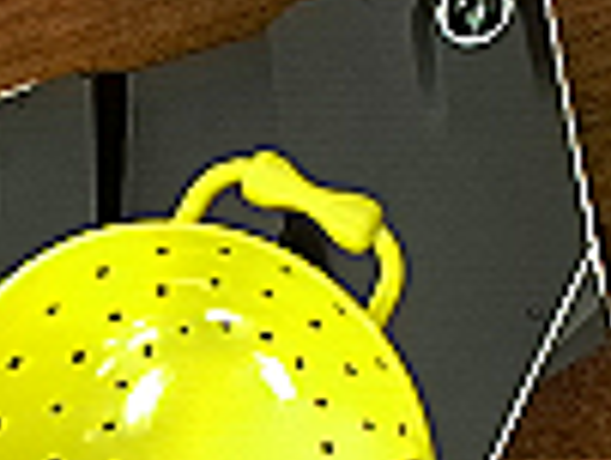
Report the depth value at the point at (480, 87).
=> approximately 0.403 metres
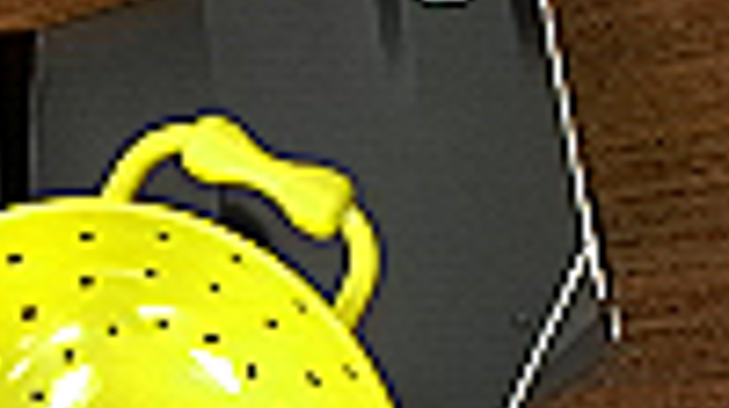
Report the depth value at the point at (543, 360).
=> approximately 0.387 metres
